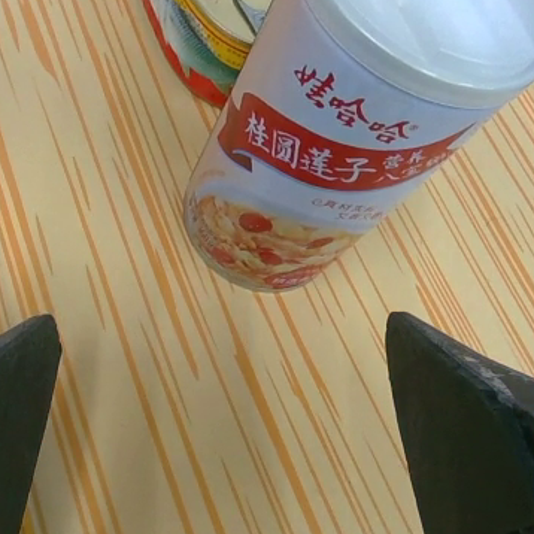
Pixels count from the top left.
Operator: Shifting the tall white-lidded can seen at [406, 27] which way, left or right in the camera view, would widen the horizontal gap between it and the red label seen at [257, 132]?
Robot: Right.
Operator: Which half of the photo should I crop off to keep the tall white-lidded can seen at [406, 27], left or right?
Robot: Left.
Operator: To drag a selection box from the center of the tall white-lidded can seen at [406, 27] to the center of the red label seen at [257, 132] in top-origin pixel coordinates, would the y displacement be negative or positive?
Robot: Positive.
